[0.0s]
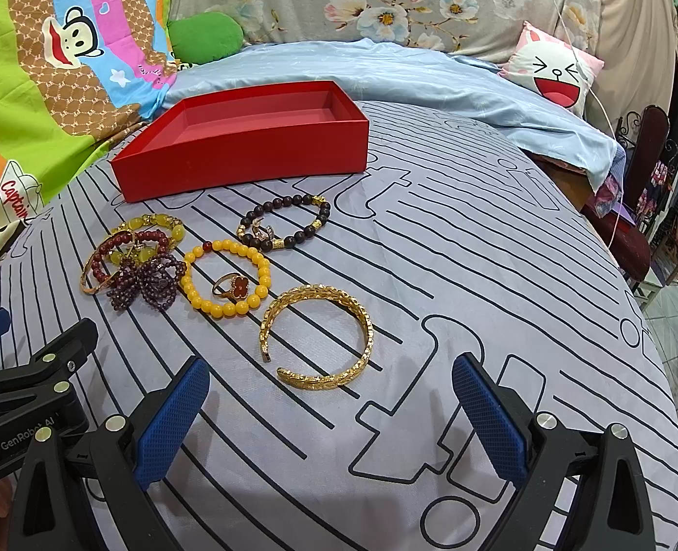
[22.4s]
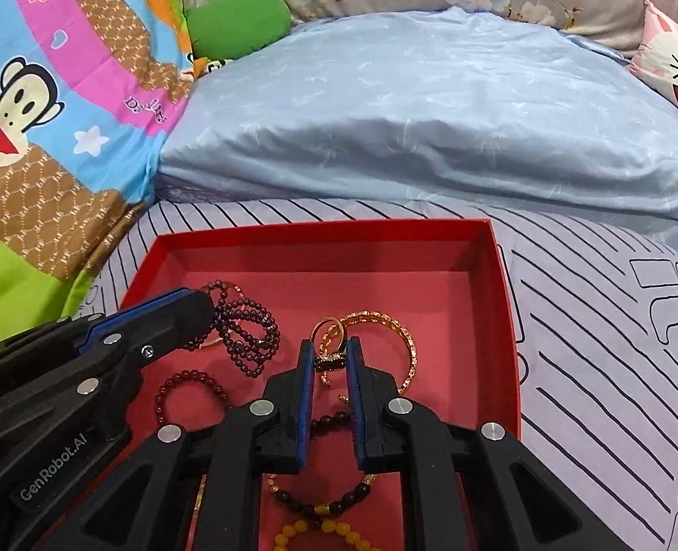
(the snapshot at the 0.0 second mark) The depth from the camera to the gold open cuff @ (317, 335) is 153 millimetres.
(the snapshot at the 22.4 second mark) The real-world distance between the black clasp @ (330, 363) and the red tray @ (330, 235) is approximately 85 millimetres.
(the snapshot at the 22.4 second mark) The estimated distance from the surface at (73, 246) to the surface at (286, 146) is 303 millimetres.
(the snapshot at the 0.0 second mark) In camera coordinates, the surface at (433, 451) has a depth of 110 millimetres.
